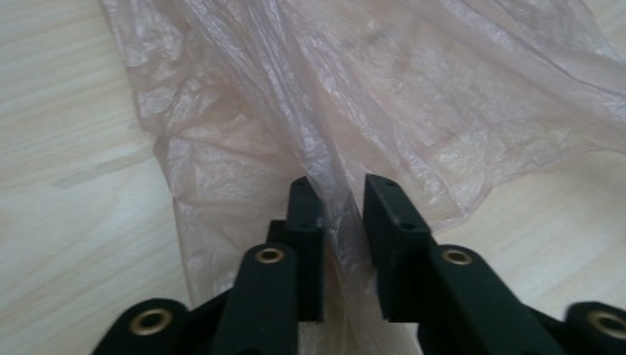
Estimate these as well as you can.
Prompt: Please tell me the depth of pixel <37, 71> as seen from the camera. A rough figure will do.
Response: Approximately 5in.

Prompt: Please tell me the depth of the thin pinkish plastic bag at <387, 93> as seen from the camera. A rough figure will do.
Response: Approximately 5in.

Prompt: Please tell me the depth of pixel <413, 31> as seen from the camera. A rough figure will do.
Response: Approximately 6in.

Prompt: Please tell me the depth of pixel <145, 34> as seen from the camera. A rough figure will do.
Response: Approximately 5in.

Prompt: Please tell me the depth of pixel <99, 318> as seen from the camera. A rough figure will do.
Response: Approximately 4in.

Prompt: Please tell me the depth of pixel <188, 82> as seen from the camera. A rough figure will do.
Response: Approximately 5in.

